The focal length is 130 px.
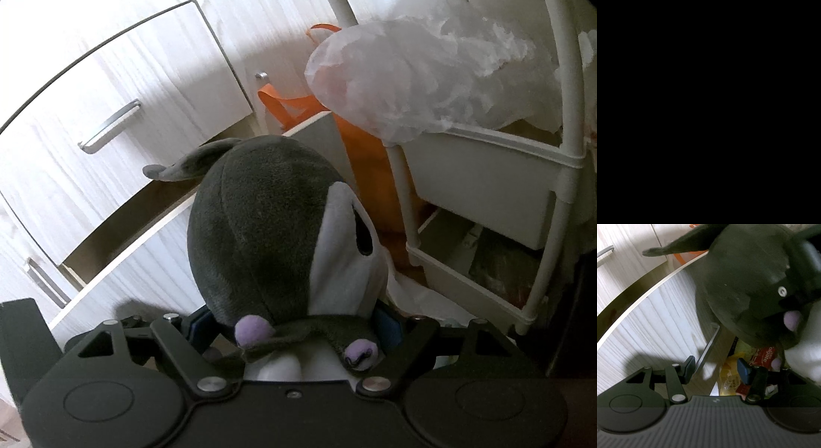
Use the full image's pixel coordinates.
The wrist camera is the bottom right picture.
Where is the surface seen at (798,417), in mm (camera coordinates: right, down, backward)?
(43, 40, -42)

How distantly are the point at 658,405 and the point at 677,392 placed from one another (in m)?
0.015

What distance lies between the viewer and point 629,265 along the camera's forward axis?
0.212m

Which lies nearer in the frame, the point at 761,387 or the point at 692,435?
the point at 692,435

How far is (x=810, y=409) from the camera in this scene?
0.141 feet

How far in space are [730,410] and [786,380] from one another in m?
0.045

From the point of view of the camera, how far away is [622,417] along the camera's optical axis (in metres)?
0.042

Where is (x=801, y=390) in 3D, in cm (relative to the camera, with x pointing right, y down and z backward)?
(5.6, 3.3, -5.8)

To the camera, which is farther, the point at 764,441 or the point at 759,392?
the point at 759,392

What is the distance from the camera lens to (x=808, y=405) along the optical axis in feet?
0.153

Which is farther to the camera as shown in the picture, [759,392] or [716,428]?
[759,392]

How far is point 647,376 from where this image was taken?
84 millimetres

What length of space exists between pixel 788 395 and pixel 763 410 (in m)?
0.020

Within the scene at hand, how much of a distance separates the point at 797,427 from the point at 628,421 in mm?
78

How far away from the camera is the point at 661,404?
0.185ft

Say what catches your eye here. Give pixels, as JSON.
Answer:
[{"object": "red toothpaste box", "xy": [766, 356]}, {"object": "plush toy", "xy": [740, 284]}, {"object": "yellow packet", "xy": [730, 379]}]

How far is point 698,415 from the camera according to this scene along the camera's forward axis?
0.051m

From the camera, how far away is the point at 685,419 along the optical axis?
0.048m
